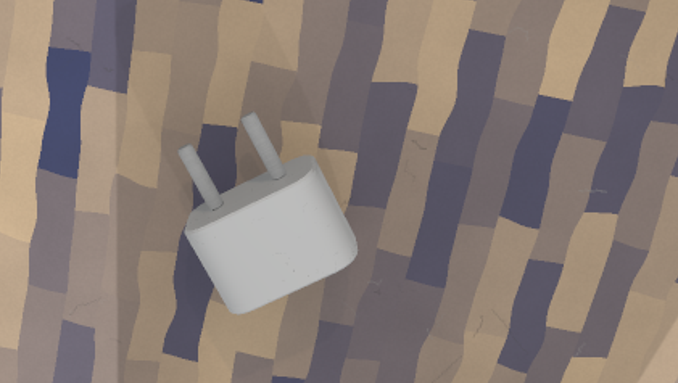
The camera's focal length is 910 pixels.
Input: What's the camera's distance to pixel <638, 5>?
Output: 0.245 m
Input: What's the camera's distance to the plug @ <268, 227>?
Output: 0.233 m
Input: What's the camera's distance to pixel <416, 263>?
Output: 0.265 m
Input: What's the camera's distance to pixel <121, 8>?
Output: 0.238 m
